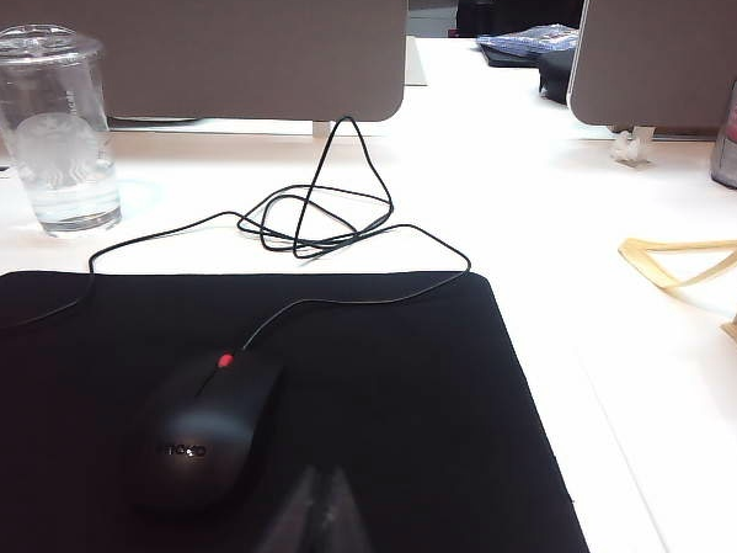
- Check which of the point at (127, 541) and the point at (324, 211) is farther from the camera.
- the point at (324, 211)
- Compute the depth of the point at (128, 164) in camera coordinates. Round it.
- 24 inches
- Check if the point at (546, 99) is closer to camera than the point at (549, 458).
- no
